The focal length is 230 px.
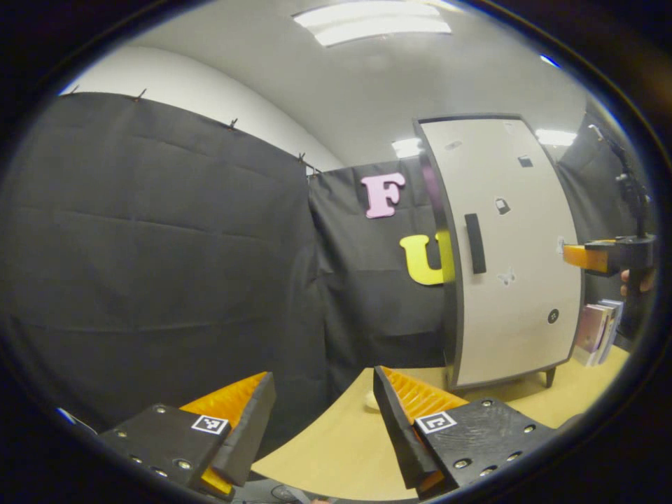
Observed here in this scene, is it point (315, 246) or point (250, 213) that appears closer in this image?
point (250, 213)

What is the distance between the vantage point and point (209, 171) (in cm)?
81.7

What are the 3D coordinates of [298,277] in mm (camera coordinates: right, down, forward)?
(-196, 153, 1157)

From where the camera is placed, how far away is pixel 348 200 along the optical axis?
1.437 m

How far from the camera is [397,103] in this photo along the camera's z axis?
76.58 inches

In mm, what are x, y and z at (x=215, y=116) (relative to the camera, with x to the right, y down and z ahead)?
(-820, -1101, 1132)

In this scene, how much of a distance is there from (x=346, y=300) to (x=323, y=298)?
0.137 m

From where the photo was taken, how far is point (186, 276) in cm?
65.0

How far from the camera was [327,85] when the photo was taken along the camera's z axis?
1.649 meters

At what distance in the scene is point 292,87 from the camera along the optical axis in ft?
5.352

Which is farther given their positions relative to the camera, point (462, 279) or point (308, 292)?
point (308, 292)

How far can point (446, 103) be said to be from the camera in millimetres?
1803

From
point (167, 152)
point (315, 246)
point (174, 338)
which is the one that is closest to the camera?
point (174, 338)

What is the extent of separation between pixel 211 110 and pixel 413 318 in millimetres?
1979

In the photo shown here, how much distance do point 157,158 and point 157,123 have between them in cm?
23.2

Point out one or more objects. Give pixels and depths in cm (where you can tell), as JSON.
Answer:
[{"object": "bench", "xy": [332, 448]}, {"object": "dark vertical handle", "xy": [475, 243], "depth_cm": 42.4}]

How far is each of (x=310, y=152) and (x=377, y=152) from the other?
133.8 cm

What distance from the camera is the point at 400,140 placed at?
2.760m
